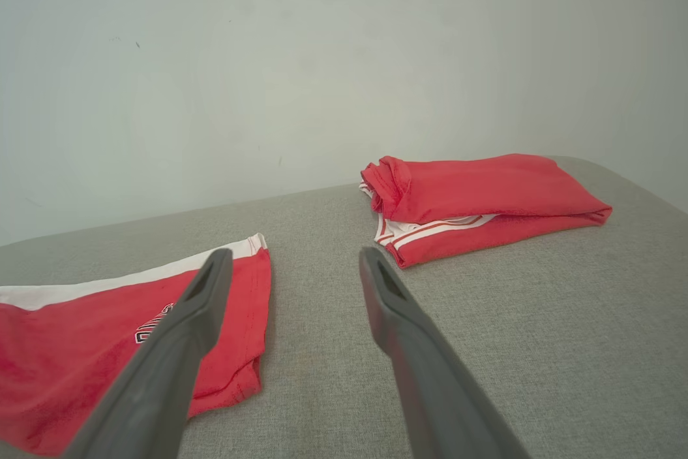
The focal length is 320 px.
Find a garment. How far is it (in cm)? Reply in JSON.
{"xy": [456, 206], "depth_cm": 29.1}
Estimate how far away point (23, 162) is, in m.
0.621
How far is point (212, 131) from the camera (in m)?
0.562
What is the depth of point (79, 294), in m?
0.315
